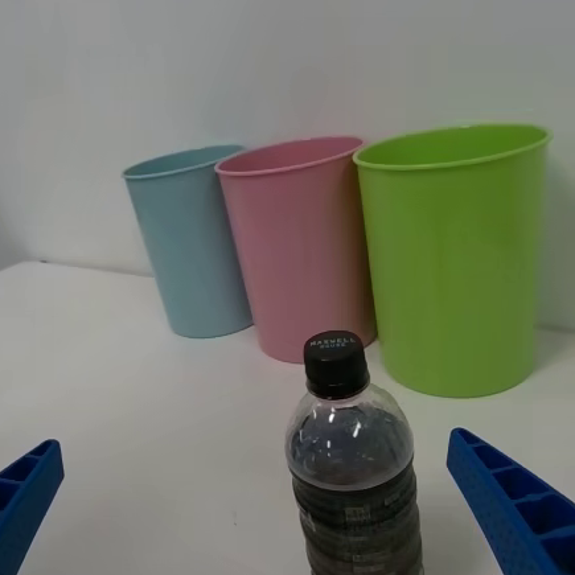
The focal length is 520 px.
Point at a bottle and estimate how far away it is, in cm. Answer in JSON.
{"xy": [353, 487], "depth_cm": 25.6}
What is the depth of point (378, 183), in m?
0.438
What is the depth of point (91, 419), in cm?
56.8
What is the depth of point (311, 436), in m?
0.263
